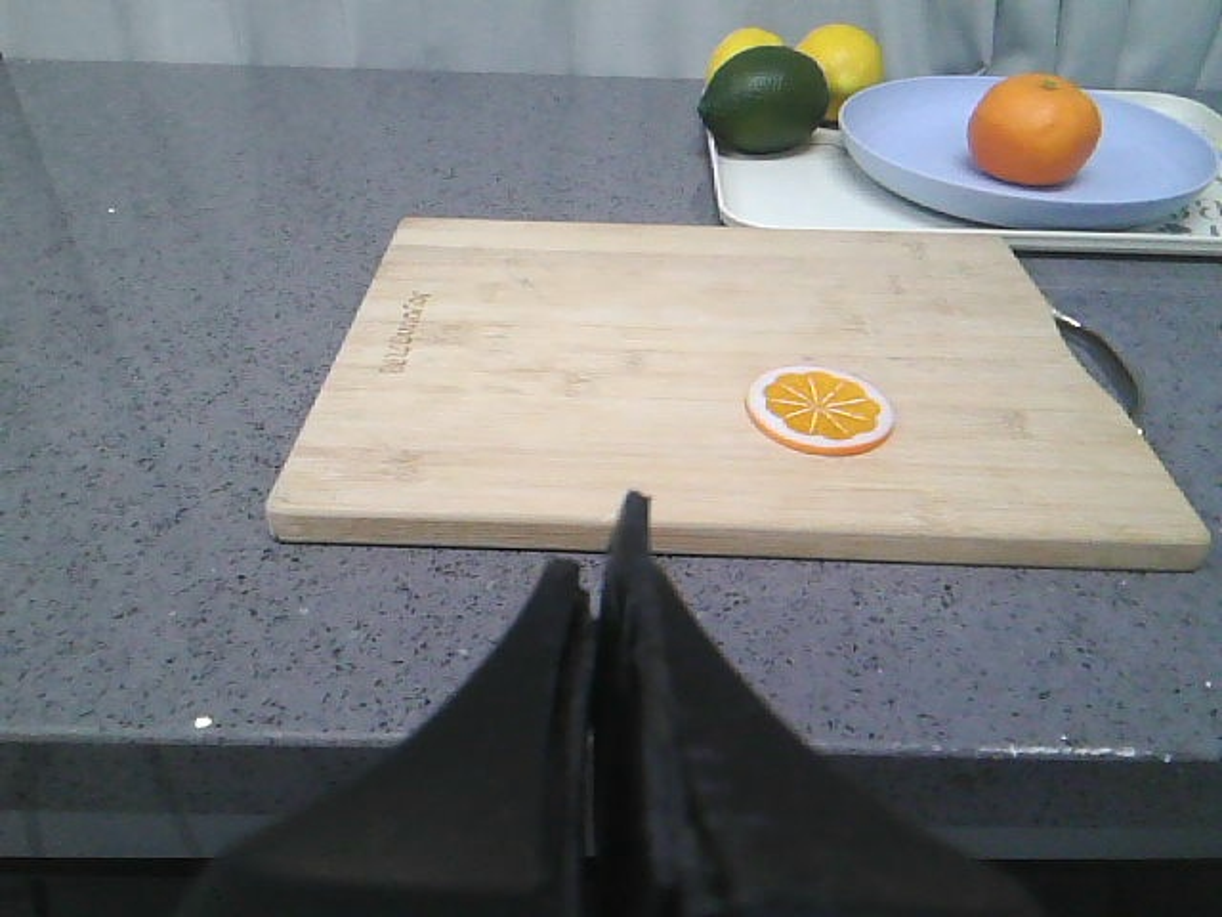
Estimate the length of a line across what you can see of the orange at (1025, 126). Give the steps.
Real size ≈ 7.4 cm
Opposite edges: (974, 109), (1095, 150)
Size in pixels = √((1095 - 974)² + (150 - 109)²) = 128 px
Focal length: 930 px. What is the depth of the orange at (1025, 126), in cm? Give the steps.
Depth = focal length × real size / size in pixels = 930 × 7.4 / 128 = 53.8 cm
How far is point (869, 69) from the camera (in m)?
0.662
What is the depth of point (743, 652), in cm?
30.1
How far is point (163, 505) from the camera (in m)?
0.352
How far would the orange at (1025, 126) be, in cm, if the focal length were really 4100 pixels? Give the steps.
Depth = focal length × real size / size in pixels = 4100 × 7.4 / 128 = 237.0 cm
